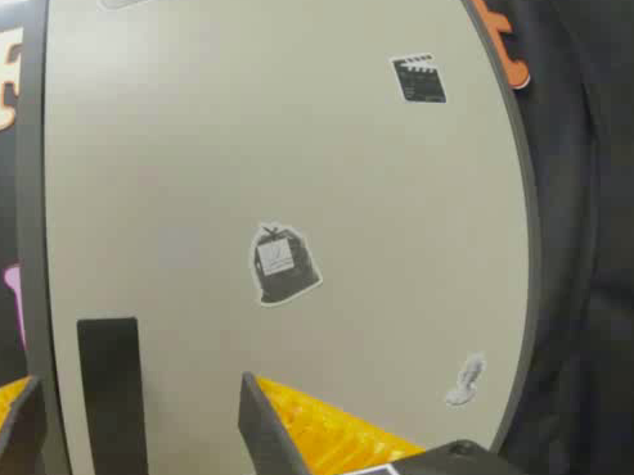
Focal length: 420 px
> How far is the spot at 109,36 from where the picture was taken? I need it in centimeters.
About 20.6 cm
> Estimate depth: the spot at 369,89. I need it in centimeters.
About 26.9 cm
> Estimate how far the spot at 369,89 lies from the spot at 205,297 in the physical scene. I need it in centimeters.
About 18.6 cm
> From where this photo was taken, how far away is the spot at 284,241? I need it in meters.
About 0.235 m
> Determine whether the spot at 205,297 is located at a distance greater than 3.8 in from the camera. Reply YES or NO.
YES
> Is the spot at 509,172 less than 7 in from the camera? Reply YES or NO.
NO
